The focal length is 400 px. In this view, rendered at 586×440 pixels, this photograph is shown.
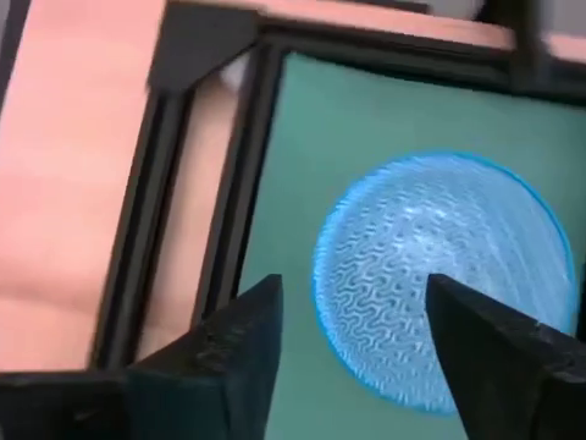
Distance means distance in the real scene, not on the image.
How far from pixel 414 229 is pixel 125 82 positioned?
0.679 ft

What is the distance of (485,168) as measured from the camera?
228mm

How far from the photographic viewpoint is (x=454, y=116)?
0.24 m

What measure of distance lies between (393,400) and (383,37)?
8.48 inches

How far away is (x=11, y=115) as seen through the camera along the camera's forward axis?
0.27m

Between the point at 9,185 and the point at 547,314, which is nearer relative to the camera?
the point at 547,314

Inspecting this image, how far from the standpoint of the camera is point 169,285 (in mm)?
246

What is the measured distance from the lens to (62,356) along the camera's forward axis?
9.77 inches

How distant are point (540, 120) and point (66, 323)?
1.041 feet

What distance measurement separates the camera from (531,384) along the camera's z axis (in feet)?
0.20

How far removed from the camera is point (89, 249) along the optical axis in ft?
0.84

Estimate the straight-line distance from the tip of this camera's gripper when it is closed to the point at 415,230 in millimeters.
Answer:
131

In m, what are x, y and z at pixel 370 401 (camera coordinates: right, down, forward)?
(0.046, 0.106, 0.226)

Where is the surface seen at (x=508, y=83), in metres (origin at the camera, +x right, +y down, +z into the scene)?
(0.127, -0.080, 0.225)

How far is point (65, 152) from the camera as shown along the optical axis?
0.26 metres

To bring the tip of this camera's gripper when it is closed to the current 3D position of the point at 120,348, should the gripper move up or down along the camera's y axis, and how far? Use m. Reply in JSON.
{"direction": "down", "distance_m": 0.056}

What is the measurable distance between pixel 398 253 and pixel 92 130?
0.686ft

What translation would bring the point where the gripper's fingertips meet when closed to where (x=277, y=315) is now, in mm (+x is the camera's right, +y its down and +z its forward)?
(-21, 2, -15)

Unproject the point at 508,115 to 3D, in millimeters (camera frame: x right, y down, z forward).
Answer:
(133, -64, 235)

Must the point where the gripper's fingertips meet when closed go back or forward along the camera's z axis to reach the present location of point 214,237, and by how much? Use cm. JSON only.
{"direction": "forward", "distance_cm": 12.7}

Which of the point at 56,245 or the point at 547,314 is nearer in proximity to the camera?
the point at 547,314

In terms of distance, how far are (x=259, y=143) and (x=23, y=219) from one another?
0.16 meters

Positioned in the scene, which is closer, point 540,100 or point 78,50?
point 540,100

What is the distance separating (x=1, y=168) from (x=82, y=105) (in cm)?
6.4

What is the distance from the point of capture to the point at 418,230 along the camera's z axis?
22.7cm
